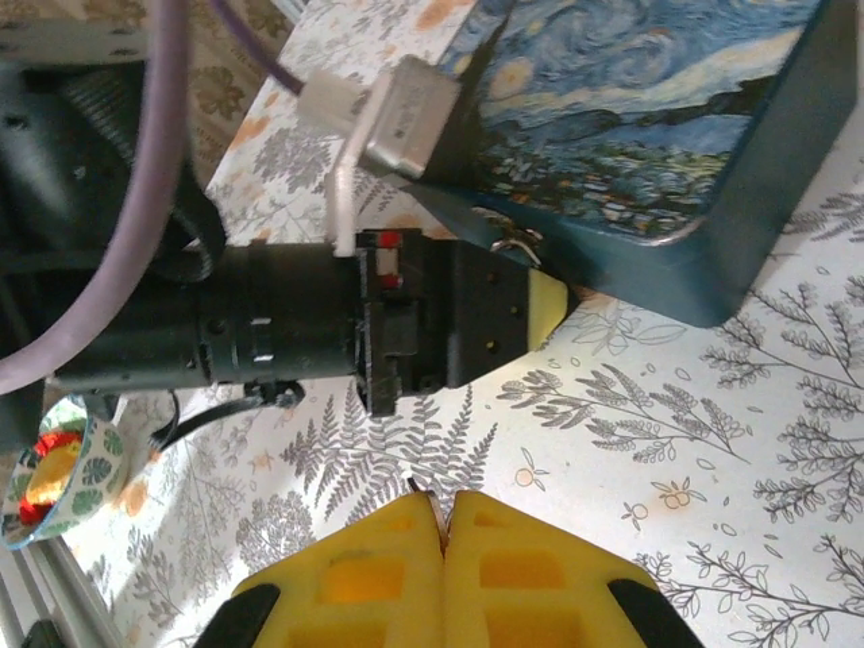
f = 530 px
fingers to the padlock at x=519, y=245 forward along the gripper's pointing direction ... 14.5 centimetres.
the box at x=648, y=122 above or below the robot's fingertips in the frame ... Above.
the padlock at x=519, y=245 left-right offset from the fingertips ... Right: 3.5 centimetres.
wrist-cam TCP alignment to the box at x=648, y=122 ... Right: 7.4 centimetres, up: 5.8 centimetres.
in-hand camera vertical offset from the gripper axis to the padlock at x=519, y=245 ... Up: 0.8 centimetres.
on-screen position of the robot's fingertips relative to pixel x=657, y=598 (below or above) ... Above.
